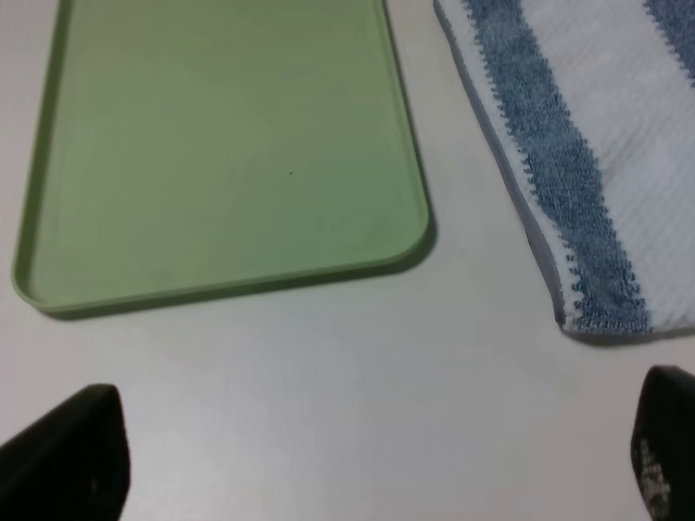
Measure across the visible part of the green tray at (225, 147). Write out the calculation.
Actual span ≈ 26.8 cm
Edges: (35, 157), (416, 157)
Apparent span = 416 − 35 = 381 px
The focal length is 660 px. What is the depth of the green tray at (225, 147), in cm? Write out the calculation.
Depth = focal length × actual span / apparent span = 660 × 26.8 / 381 = 46.4 cm
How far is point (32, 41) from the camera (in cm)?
54.3
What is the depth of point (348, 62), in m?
0.50
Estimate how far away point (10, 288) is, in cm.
42.2
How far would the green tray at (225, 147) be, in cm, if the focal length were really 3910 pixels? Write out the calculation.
Depth = focal length × actual span / apparent span = 3910 × 26.8 / 381 = 275.0 cm
